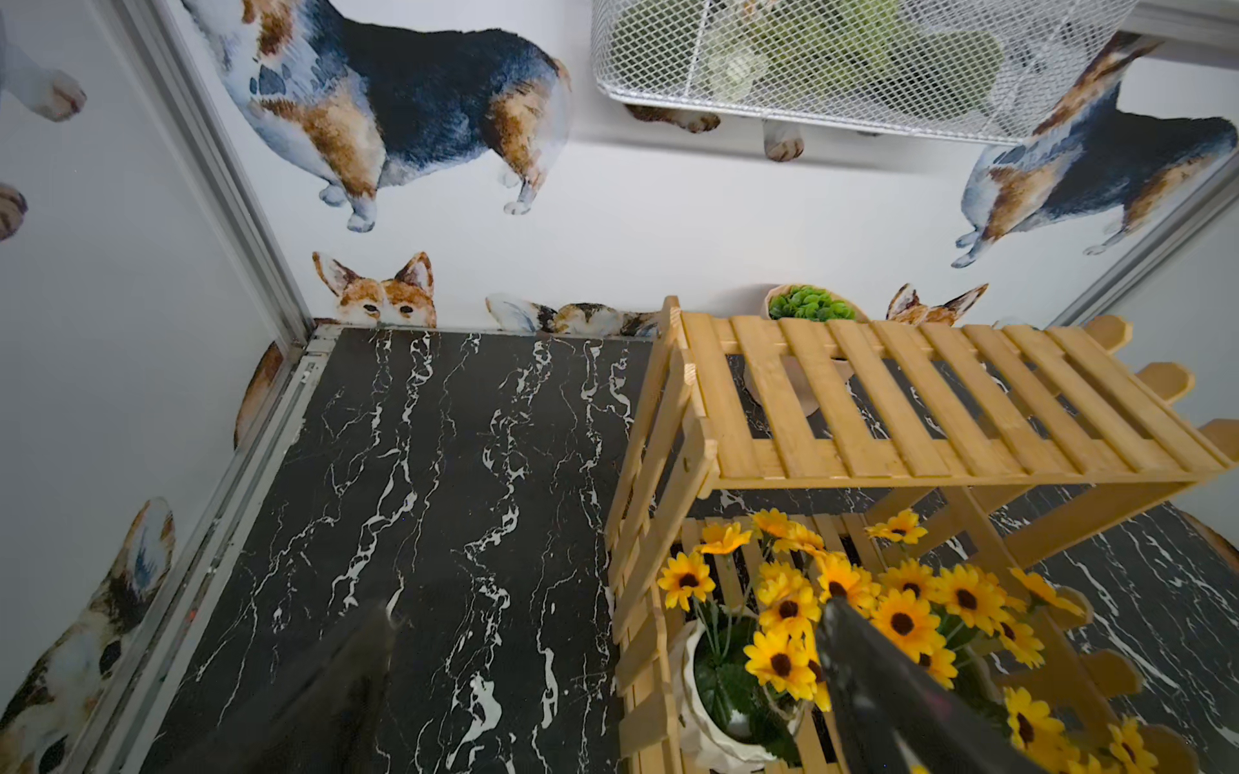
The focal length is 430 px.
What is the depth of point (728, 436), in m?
0.19
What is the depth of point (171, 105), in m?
0.39
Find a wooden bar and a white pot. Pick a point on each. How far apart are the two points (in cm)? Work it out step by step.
Wooden bar: at (910, 433), depth: about 20.6 cm
White pot: at (716, 751), depth: about 27.0 cm
Offset across the image: about 20.8 cm
Depth offset = 27.0 - 20.6 = 6.4 cm
Straight-line distance = sqrt(offset across the image^2 + depth offset^2) = sqrt(20.8^2 + 6.4^2) = 21.8 cm
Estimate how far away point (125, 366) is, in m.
0.36
